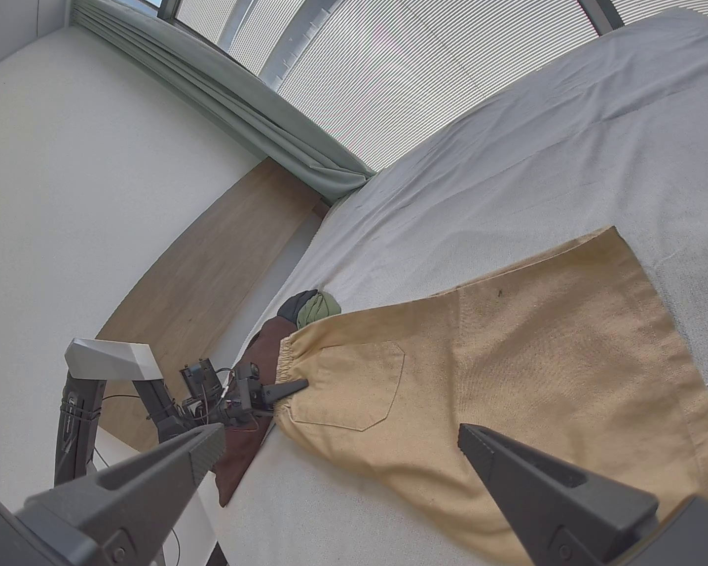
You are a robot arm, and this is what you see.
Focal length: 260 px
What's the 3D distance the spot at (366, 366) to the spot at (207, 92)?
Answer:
1522 mm
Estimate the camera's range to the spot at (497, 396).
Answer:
192 mm
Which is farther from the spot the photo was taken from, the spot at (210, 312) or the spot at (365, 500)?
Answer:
The spot at (210, 312)
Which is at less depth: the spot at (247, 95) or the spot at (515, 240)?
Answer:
The spot at (515, 240)
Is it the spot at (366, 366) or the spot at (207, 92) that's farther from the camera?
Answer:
The spot at (207, 92)
